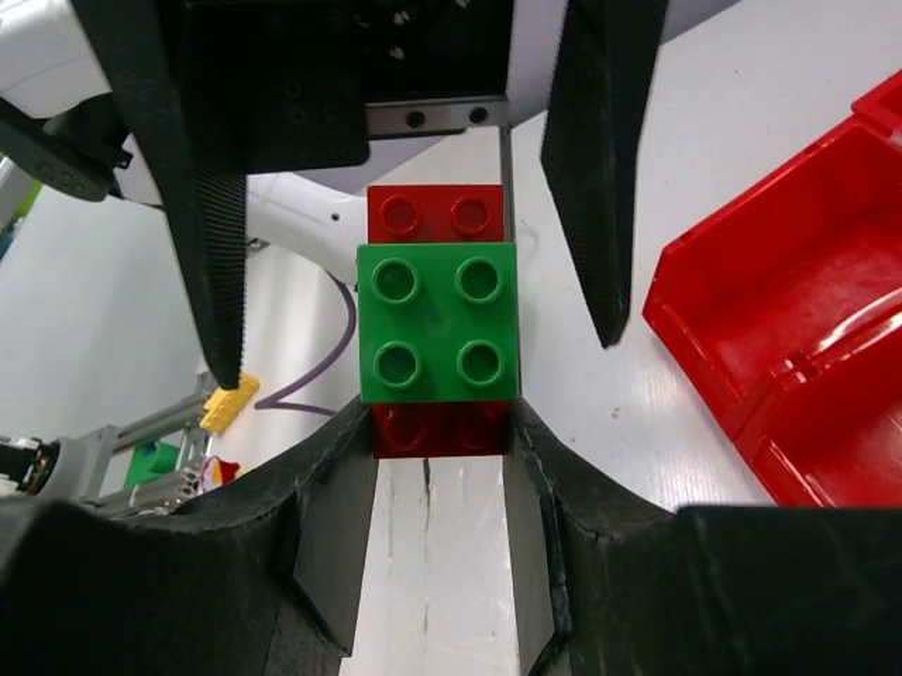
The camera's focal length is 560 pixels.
The distance separating the red lego at column 405, row 214 from the fingertips is 5.1cm.
The left-right offset of the glossy red tray at column 775, row 302 with respect to the end effector is 22.7cm right.
The separation between the fingertips and the green lego at column 440, row 334 measures 3.5cm.
Along the gripper's pointing direction, the glossy red tray at column 775, row 302 lies ahead of the fingertips by 18.9cm.
